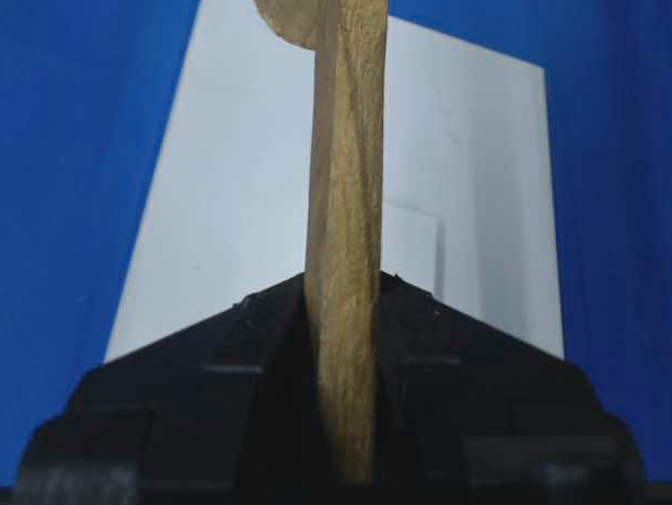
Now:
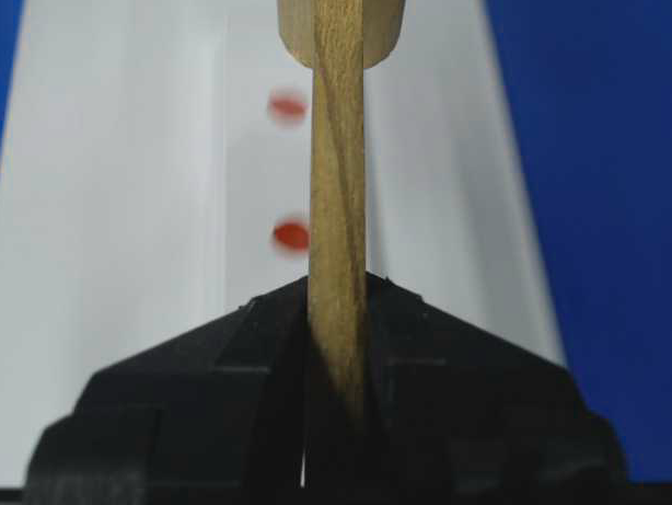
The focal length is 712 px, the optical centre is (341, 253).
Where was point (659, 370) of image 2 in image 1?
out of view
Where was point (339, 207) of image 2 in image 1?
moved
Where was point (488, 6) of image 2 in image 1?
[559, 219]
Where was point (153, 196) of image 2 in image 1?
hidden
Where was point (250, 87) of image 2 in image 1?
hidden
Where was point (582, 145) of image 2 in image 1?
[624, 365]
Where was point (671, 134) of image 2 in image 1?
out of view
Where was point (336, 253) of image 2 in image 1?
moved
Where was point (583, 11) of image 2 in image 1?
[640, 238]
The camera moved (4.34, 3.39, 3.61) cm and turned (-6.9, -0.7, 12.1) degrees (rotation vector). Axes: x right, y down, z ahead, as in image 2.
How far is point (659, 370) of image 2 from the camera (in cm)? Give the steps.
In image 1: out of view, so can't triangulate
Depth by eye ≈ 30.4 cm
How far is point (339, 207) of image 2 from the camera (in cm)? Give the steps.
In image 1: it moved, so can't triangulate
Depth by eye ≈ 12.6 cm
